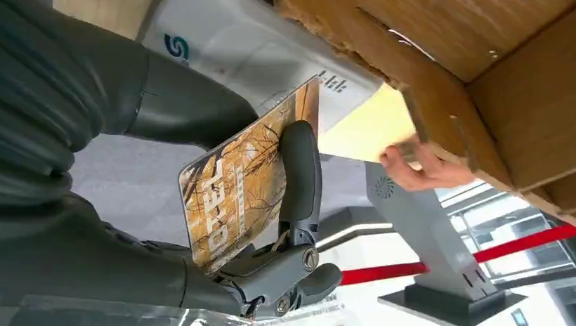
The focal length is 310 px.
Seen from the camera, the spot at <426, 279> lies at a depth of 1041 mm.
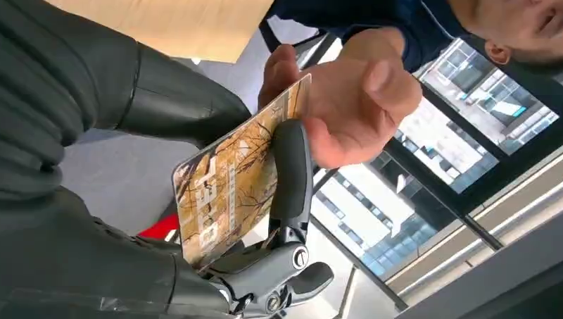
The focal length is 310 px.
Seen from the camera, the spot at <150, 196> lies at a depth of 2607 mm.
